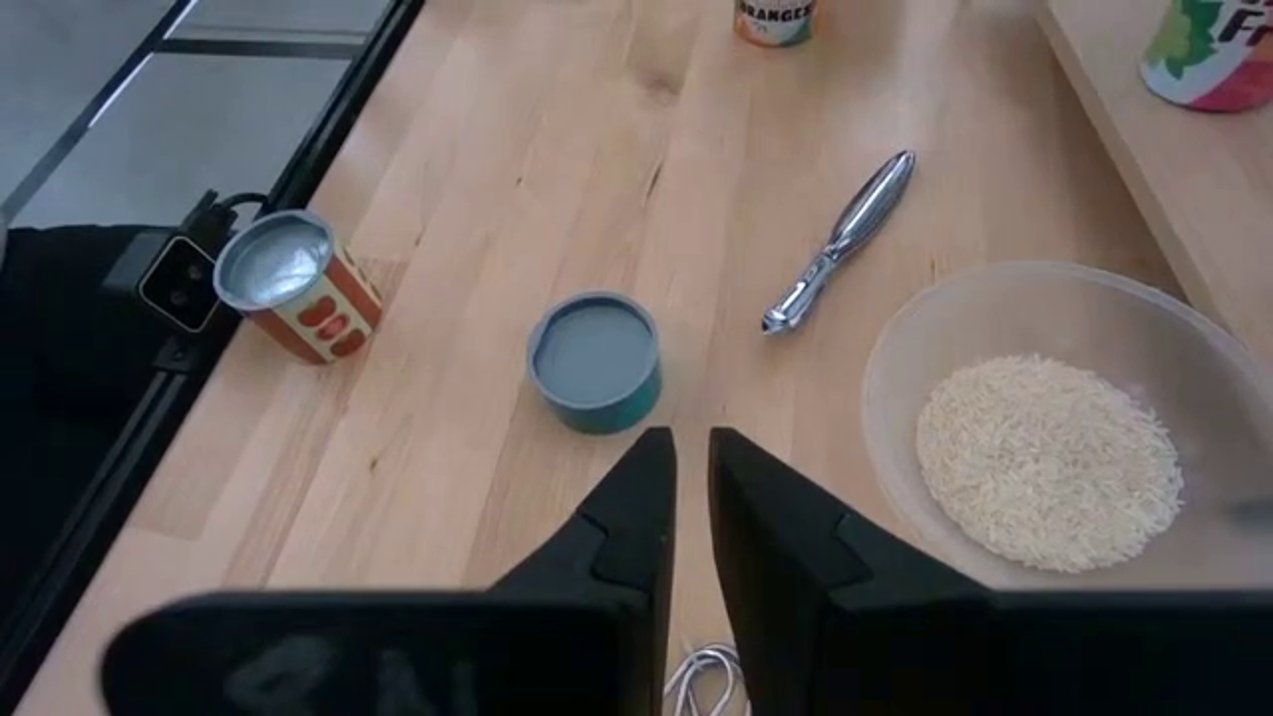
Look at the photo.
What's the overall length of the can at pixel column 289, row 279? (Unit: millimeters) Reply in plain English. The true length of the can at pixel column 289, row 279, not its pixel size, is 85 mm.
